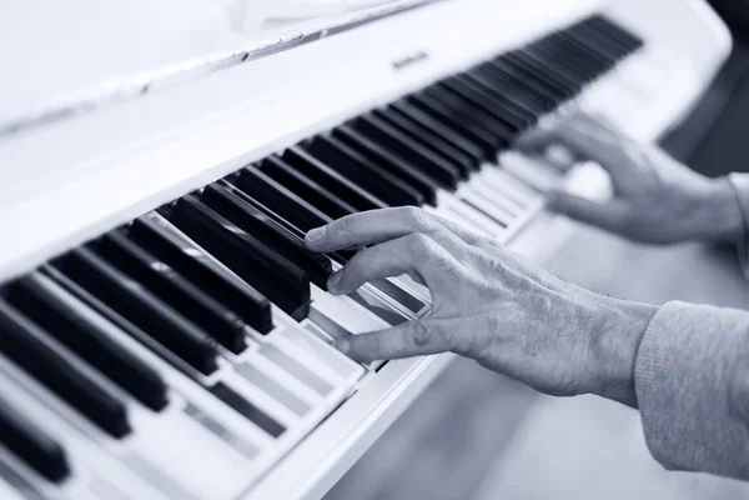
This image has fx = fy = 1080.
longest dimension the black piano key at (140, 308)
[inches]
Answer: Maybe 3.3 inches.
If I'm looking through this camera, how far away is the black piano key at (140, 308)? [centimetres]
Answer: About 48.9 centimetres.
